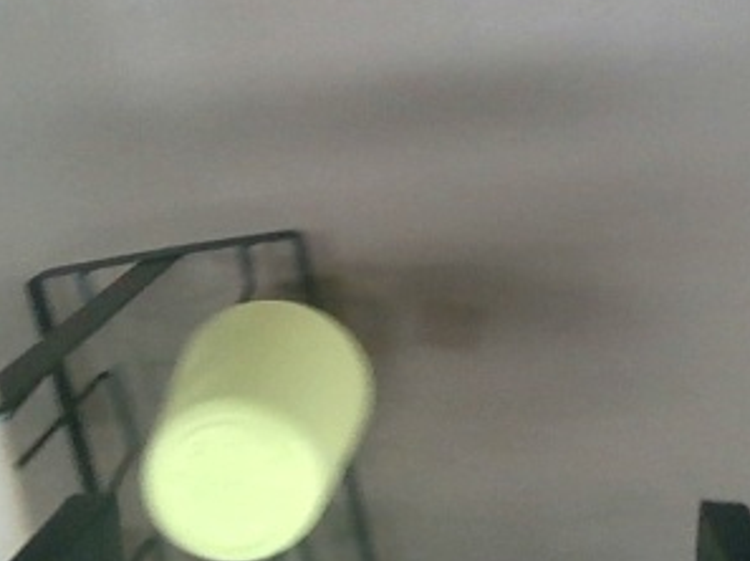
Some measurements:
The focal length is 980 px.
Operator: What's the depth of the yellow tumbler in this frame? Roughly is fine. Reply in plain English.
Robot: It's about 305 mm away.
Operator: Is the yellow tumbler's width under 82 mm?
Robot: yes
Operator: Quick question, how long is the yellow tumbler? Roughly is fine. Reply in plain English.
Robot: Around 94 mm, longest side.
